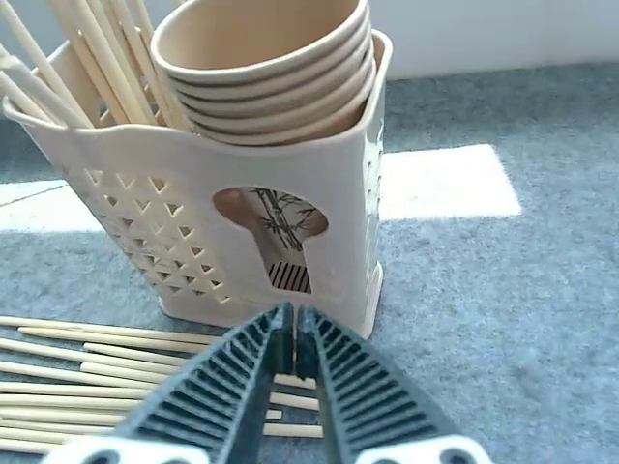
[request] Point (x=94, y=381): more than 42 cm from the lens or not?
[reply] No
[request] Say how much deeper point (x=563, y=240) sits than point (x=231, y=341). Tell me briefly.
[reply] About 18.6 cm.
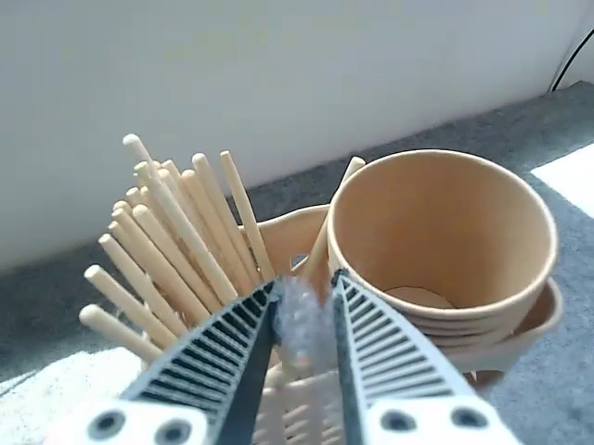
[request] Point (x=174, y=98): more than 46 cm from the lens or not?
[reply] No
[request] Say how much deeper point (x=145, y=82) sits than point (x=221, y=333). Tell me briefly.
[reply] About 21.7 cm.
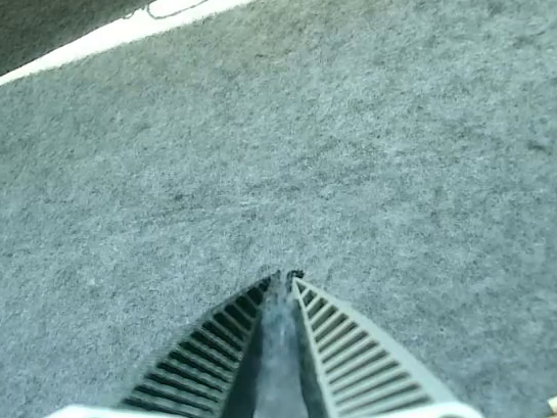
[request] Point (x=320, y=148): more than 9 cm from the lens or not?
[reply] Yes
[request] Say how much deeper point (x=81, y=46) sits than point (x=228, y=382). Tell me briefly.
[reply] About 26.9 cm.
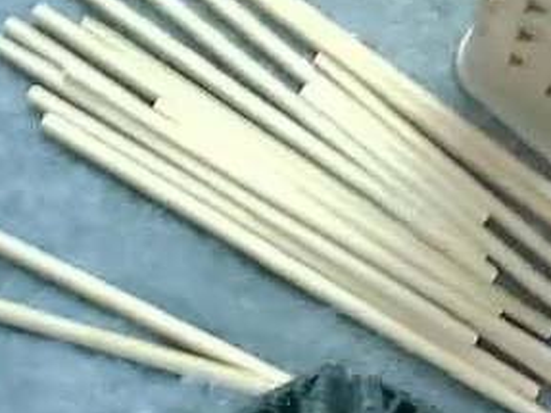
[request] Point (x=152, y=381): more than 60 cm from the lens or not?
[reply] No
